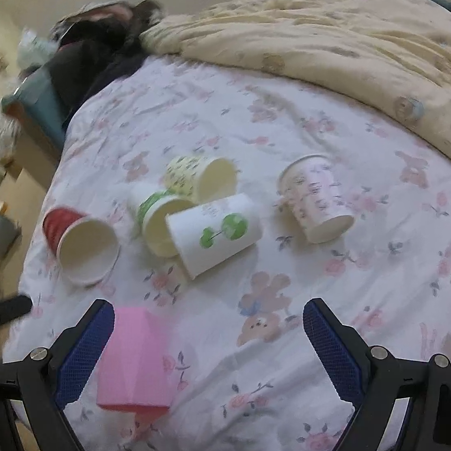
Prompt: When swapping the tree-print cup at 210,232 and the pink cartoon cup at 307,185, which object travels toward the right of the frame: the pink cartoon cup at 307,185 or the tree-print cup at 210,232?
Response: the tree-print cup

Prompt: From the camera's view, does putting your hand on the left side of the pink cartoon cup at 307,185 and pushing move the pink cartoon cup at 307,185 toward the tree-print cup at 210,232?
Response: no

